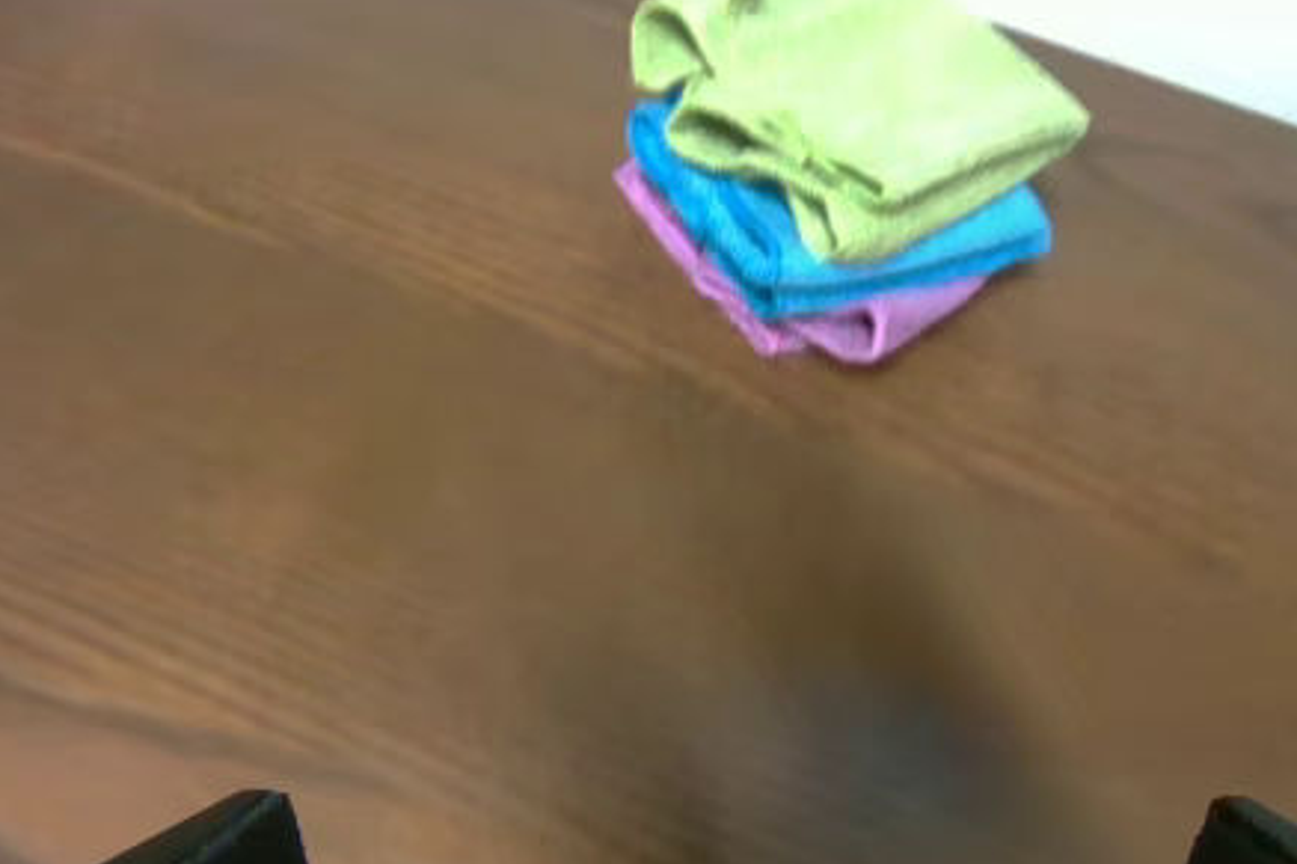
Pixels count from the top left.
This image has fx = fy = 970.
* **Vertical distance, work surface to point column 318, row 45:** 0.00 m.
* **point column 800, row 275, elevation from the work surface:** 0.06 m.
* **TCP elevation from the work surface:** 0.20 m.
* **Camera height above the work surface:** 0.29 m.
